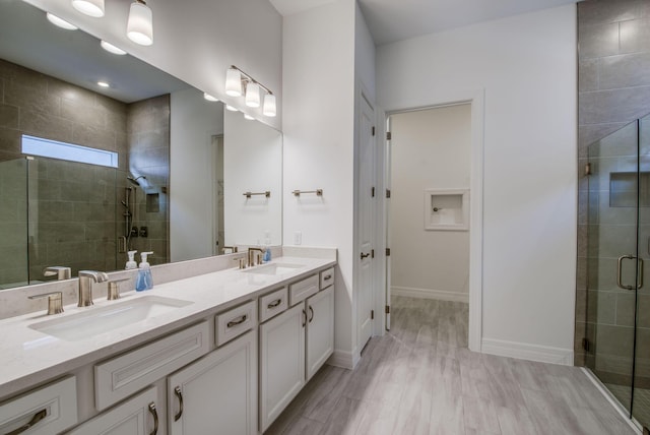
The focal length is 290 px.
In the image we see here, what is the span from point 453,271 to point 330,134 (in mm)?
3016

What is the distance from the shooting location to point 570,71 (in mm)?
2459

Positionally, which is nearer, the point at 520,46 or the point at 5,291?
the point at 5,291

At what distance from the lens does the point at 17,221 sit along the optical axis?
3.39 feet

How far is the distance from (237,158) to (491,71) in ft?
8.06

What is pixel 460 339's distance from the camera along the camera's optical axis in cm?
293

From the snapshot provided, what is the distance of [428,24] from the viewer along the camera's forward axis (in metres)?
2.74

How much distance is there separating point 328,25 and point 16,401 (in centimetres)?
279

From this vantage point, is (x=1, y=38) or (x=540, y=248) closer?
(x=1, y=38)

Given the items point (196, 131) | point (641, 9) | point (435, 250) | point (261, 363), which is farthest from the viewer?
point (435, 250)

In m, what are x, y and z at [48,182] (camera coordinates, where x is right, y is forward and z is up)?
(-1.09, 1.13, 0.14)

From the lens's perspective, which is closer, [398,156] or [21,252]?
[21,252]

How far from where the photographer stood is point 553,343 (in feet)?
8.20

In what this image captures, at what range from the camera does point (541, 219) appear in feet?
8.34

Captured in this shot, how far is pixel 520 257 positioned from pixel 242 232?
8.07ft

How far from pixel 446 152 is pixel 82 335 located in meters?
4.44

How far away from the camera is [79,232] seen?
123 centimetres

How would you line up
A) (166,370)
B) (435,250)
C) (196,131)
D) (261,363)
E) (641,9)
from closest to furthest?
(166,370) < (261,363) < (196,131) < (641,9) < (435,250)

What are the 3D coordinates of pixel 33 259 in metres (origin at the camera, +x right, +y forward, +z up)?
(-1.10, 1.08, -0.16)

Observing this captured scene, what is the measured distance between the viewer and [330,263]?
225 centimetres

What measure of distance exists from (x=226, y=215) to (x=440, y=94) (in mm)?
2344

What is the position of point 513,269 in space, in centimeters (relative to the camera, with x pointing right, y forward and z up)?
(172, 262, -48)

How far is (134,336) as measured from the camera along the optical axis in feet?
2.86
